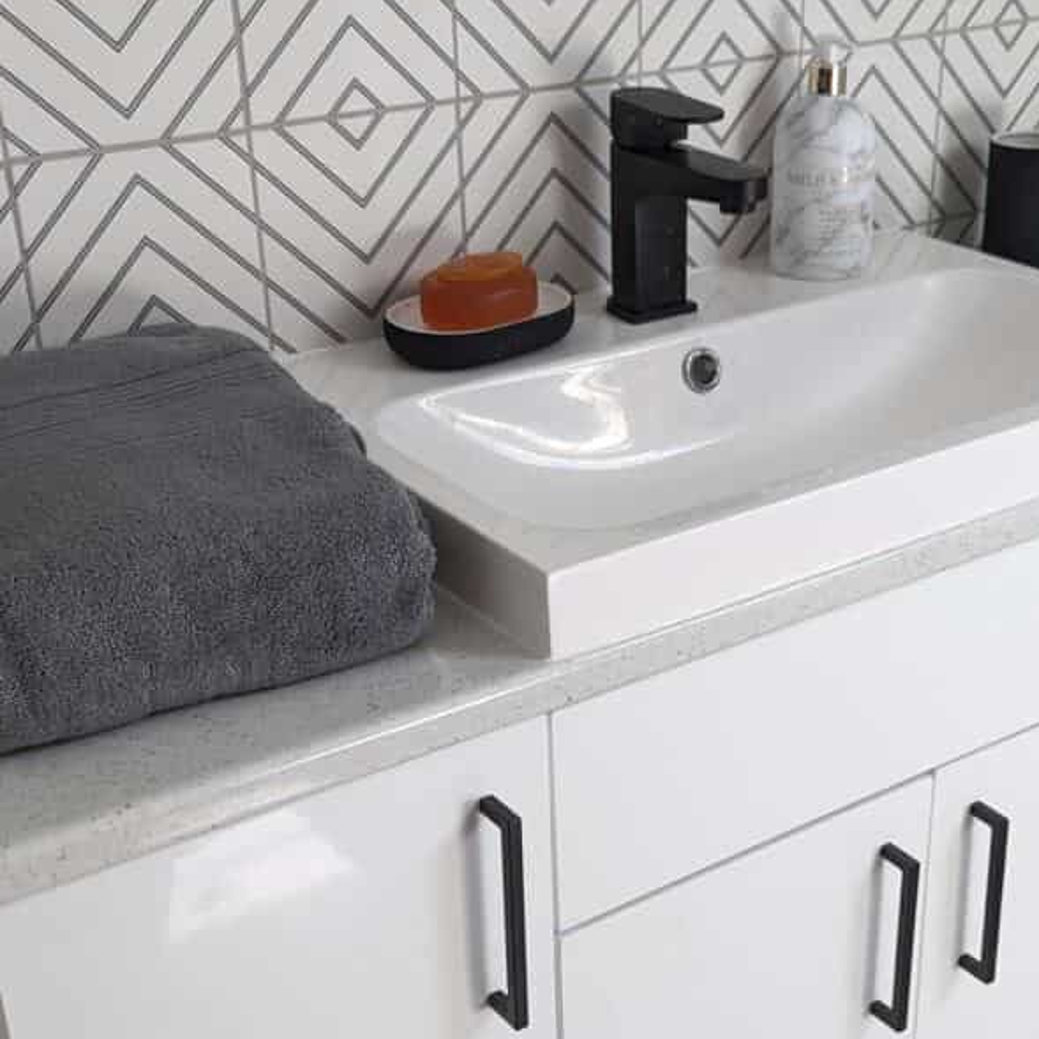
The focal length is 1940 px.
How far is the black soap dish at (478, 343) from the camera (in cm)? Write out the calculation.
Endpoints: (383, 338), (575, 317)
Actual span: about 15.0 cm
Apparent span = sqrt((575 - 383)^2 + (338 - 317)^2) = 193 px
Distance from the camera = focal length * actual span / apparent span = 1940 * 15.0 / 193 = 150.8 cm
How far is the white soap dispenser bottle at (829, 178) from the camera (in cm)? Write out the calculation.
Endpoints: (829, 46), (817, 281)
Actual span: about 20.7 cm
Apparent span = sqrt((829 - 817)^2 + (281 - 46)^2) = 235 px
Distance from the camera = focal length * actual span / apparent span = 1940 * 20.7 / 235 = 170.9 cm
